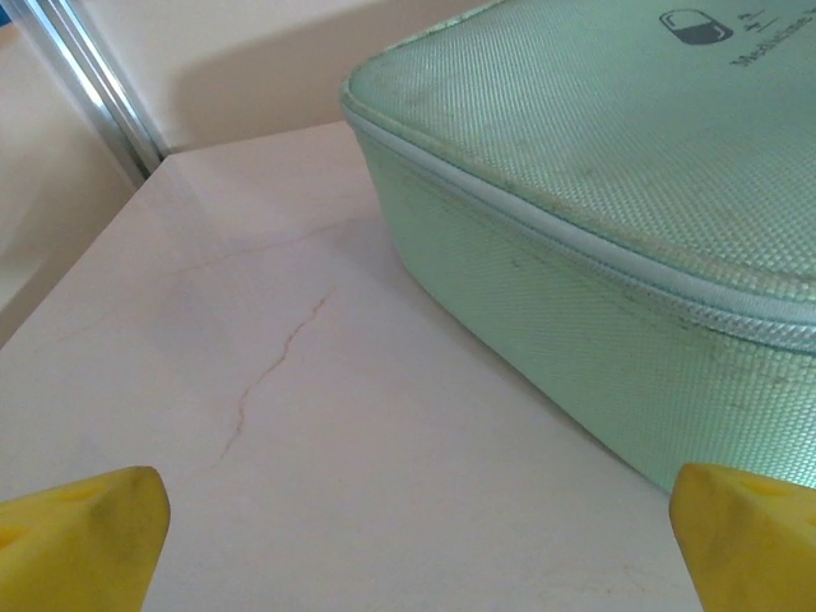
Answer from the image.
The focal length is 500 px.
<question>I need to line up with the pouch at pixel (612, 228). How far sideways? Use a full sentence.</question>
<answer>The left/right displacement of the pouch at pixel (612, 228) relative to the tool tip is 4.4 cm right.</answer>
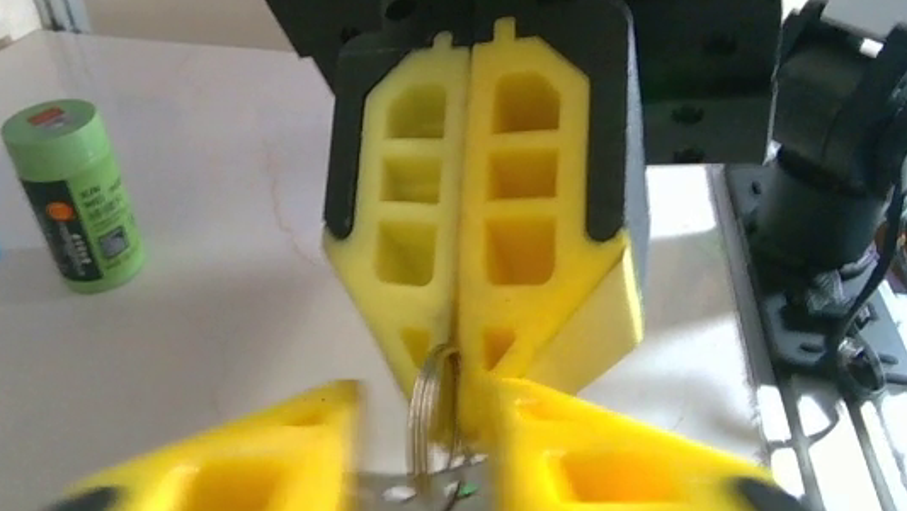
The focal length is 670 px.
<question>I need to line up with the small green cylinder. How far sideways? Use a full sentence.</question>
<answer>The left/right displacement of the small green cylinder relative to the tool tip is 18.8 cm left.</answer>
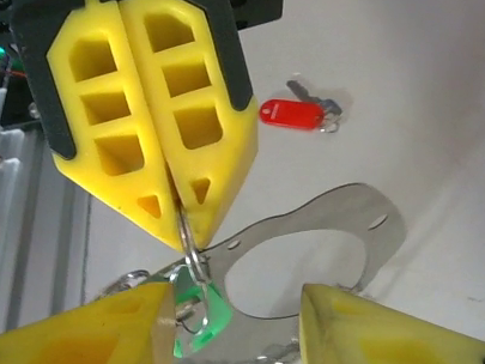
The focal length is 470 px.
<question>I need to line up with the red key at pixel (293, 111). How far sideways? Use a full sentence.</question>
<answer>The left/right displacement of the red key at pixel (293, 111) relative to the tool tip is 4.2 cm right.</answer>
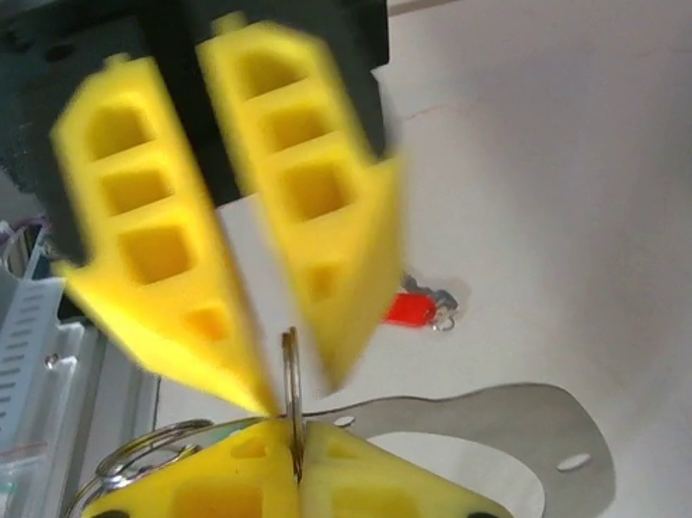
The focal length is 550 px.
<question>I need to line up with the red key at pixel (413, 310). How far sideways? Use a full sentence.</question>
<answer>The left/right displacement of the red key at pixel (413, 310) relative to the tool tip is 7.0 cm right.</answer>
